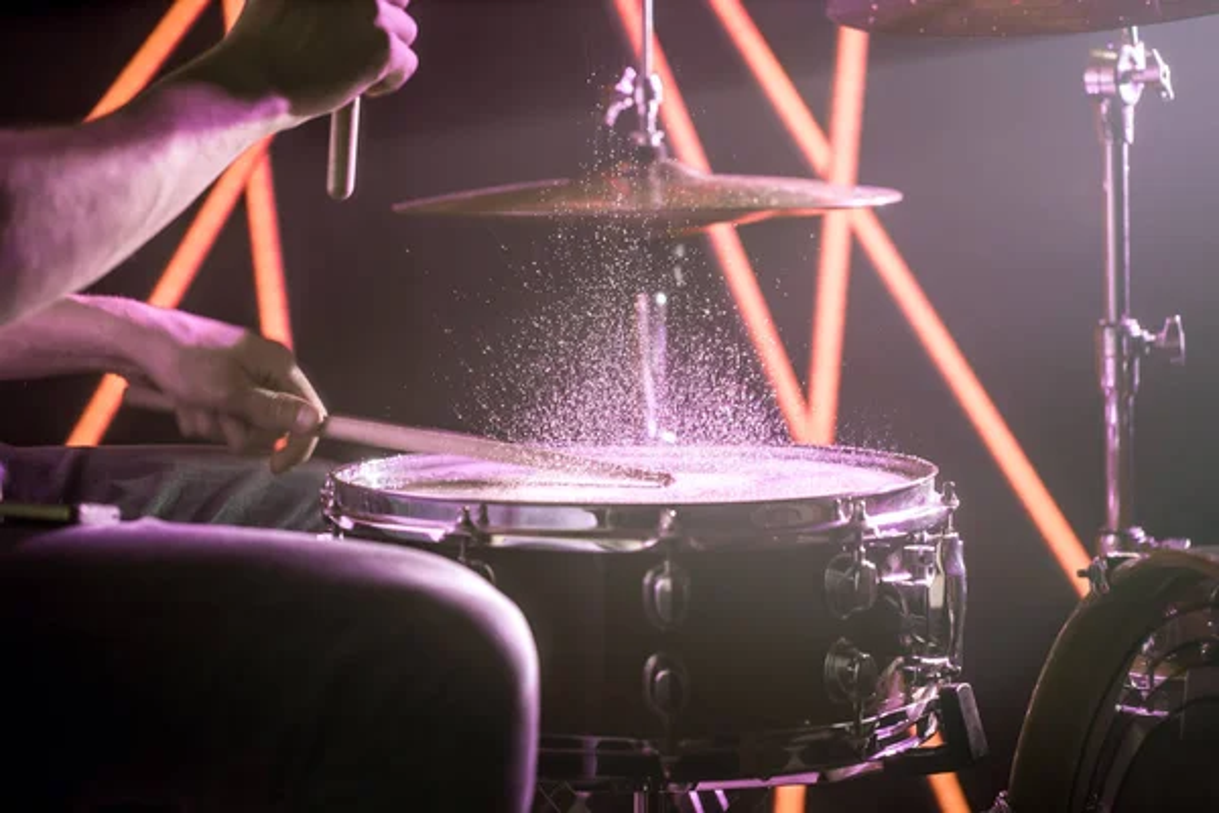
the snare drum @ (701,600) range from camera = 4 feet.
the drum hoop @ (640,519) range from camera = 4 feet.
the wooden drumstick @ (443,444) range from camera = 4 feet.
